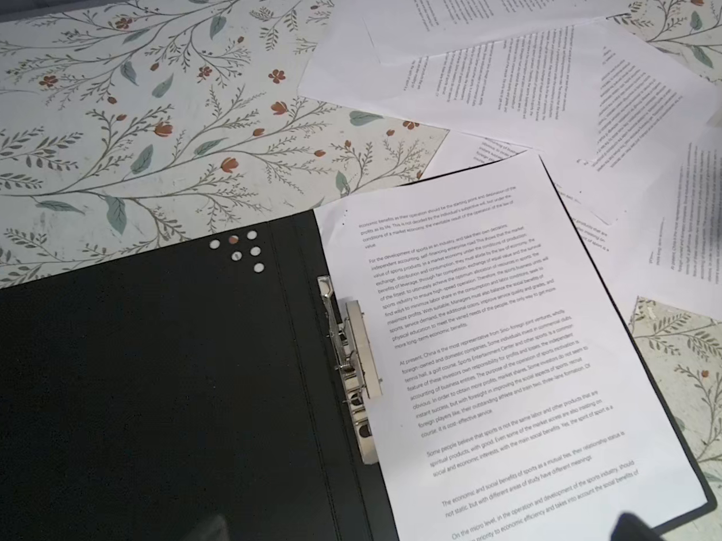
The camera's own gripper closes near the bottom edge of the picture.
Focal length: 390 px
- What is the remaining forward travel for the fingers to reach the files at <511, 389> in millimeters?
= 174
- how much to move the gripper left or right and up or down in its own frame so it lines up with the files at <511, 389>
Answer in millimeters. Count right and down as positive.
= [73, 88]
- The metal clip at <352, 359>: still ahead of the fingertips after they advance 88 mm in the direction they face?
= yes
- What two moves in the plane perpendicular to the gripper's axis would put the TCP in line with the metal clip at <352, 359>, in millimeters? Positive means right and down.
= [-45, 66]
